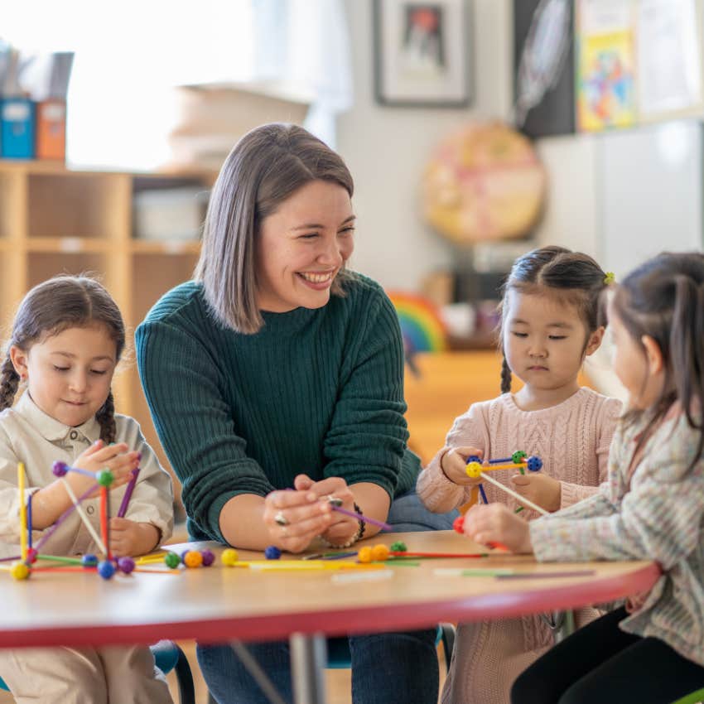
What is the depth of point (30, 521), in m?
2.05
